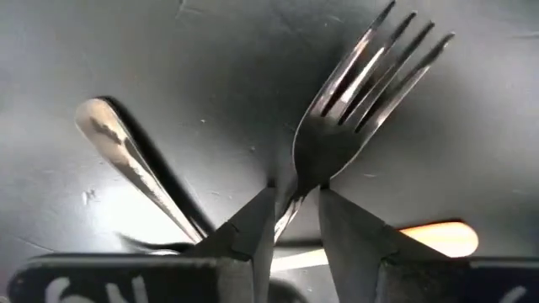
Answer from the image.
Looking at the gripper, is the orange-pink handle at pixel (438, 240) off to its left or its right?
right

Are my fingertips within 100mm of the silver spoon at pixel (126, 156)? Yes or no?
yes

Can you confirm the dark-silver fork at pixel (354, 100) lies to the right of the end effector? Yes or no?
yes

